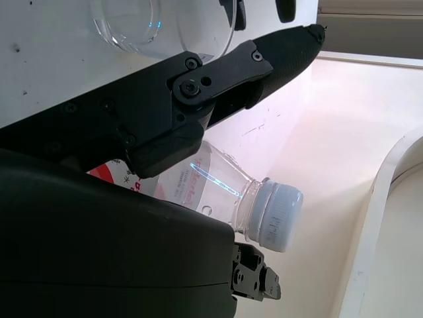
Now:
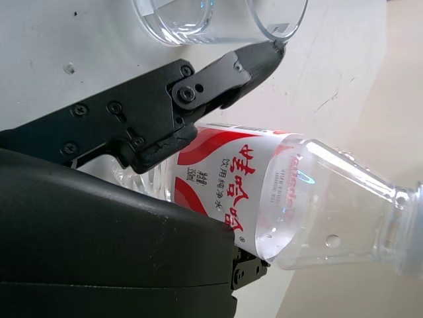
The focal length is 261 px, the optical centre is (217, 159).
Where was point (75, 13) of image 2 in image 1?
[31, 2]
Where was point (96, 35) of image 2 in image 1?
[46, 25]
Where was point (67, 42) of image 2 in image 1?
[14, 23]
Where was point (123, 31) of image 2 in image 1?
[73, 28]
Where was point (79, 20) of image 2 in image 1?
[31, 8]
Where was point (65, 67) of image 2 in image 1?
[8, 44]
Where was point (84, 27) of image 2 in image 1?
[34, 15]
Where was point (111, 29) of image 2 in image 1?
[61, 23]
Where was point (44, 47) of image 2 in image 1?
out of view
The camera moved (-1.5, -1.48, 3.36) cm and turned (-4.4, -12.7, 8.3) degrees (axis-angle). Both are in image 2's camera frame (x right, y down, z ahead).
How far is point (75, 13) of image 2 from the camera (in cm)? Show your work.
Same point in image 1: (31, 2)
Lens distortion: small
With the camera's turn undone = (31, 2) rotated by (4.4, 12.7, -8.3) degrees = (82, 19)
Disparity in x = 82 - 75 = 7 px, too small to triangulate
Depth ≈ 14.4 cm
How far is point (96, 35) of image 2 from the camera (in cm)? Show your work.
Same point in image 1: (46, 25)
Lens distortion: small
With the camera's turn undone = (46, 25) rotated by (4.4, 12.7, -8.3) degrees = (98, 37)
Disparity in x = 98 - 96 = 2 px, too small to triangulate
Depth ≈ 15.3 cm
